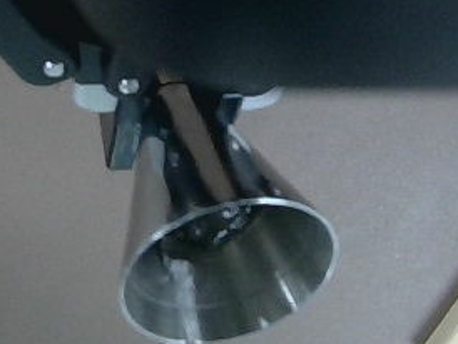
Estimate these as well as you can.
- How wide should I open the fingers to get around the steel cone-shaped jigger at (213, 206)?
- Close to 4.5 centimetres.
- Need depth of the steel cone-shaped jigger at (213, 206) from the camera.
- I'd estimate 15.7 centimetres.
